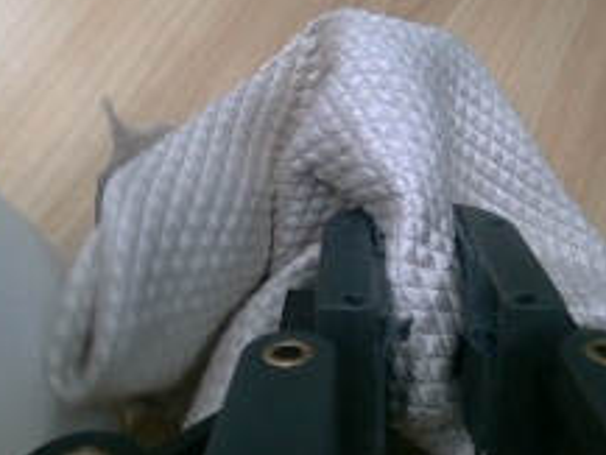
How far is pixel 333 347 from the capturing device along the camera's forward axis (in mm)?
68

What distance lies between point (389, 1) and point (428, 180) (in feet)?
0.34

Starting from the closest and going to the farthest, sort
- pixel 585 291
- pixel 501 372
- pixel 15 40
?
pixel 501 372, pixel 585 291, pixel 15 40

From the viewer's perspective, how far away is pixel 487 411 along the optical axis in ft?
0.24

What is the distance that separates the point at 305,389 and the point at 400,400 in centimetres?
2.6

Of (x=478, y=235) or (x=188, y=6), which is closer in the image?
(x=478, y=235)

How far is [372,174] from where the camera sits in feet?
0.29

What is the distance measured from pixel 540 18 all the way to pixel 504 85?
3.0cm

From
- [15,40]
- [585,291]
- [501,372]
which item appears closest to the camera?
[501,372]

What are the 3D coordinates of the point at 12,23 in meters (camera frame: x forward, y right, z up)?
(0.172, -0.079, 0.056)

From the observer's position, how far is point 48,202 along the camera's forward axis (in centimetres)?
14.3

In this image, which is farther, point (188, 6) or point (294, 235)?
point (188, 6)

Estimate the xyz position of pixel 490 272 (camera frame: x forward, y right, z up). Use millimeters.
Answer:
(78, 25, -6)

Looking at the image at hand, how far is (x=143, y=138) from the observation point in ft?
0.49

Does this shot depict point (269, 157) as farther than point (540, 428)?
Yes

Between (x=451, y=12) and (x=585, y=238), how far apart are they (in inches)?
3.83

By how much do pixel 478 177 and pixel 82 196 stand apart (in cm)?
9.2

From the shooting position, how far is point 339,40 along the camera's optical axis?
0.09m

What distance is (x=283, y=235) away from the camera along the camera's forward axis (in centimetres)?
9.7

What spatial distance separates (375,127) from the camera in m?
0.09

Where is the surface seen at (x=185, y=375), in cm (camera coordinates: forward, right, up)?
(9.7, -1.8, -2.3)

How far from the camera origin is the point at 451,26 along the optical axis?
0.17m

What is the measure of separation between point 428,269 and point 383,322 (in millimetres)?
14
